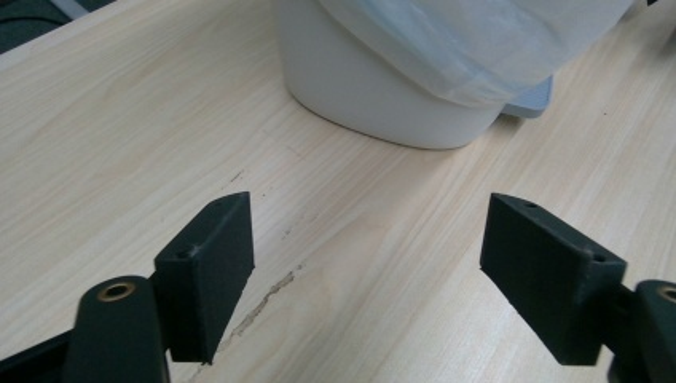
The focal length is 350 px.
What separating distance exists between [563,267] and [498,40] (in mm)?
124

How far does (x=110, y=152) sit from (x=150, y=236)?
8.3 cm

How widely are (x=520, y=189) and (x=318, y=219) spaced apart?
5.93 inches

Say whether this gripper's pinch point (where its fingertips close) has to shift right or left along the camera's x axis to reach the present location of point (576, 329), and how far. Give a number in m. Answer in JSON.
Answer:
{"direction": "right", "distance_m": 0.040}

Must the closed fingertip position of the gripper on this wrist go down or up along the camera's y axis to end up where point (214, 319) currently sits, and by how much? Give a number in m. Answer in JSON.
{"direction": "down", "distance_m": 0.020}

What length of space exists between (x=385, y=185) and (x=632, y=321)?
19.0cm

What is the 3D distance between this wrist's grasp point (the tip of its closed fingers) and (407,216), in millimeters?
131

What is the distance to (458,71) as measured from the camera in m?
0.177

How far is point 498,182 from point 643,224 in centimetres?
10.2

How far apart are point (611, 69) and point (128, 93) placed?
43.6cm

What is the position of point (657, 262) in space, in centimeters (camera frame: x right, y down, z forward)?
(21.2, 4.7, 22.8)

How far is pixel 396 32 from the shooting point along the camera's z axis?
166mm

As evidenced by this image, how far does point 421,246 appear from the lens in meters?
0.228

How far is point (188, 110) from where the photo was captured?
0.280 meters

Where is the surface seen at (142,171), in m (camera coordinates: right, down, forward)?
(-0.142, -0.015, 0.250)

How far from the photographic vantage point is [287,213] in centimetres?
23.7

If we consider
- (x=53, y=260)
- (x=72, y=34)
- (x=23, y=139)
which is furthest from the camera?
(x=72, y=34)

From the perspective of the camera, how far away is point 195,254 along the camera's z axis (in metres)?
0.068

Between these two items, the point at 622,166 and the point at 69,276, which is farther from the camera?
the point at 622,166

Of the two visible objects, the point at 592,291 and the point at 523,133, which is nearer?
the point at 592,291

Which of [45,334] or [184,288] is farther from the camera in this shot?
[45,334]

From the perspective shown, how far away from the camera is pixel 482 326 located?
20.5 cm

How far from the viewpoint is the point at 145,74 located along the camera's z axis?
0.300 m

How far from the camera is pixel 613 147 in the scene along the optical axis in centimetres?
27.6

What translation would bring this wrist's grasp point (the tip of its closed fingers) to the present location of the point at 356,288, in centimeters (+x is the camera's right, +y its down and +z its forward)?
(0.2, 5.2, 10.0)

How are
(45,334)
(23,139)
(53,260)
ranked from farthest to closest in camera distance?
(23,139)
(53,260)
(45,334)

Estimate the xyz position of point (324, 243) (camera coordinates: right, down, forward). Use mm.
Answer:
(-9, 34, 227)
